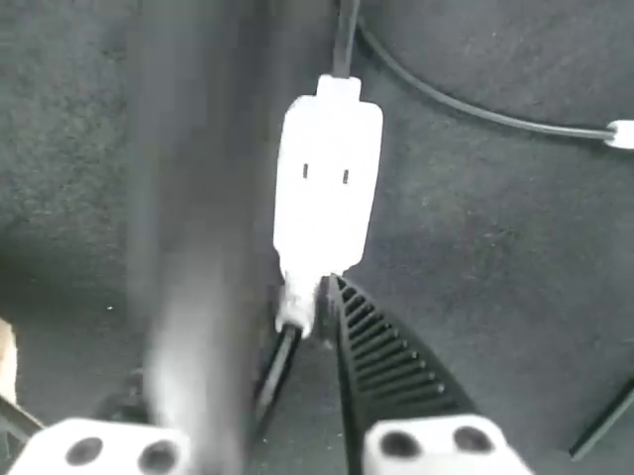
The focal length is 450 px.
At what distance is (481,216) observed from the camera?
0.157m

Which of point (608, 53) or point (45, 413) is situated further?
point (45, 413)

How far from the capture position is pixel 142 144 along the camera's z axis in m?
0.149

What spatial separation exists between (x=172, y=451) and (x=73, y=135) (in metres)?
0.114

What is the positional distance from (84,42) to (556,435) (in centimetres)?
24.7

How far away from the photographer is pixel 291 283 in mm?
138

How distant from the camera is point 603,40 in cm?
12.8

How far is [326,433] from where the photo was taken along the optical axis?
0.213m

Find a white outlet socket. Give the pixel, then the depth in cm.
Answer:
[326,188], 13.1 cm

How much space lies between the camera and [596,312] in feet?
0.572

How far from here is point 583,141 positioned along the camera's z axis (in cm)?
14.3

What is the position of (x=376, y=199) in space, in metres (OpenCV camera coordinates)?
(0.023, -0.011, 0.155)

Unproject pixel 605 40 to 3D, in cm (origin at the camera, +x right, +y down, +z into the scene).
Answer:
(8.4, -5.5, 12.8)

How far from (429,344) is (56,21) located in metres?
0.172

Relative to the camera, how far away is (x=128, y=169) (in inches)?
6.02

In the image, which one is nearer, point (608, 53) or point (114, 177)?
point (608, 53)

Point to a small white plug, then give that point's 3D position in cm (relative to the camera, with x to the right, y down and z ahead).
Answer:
(296,309), at (-0.5, 2.4, 13.7)
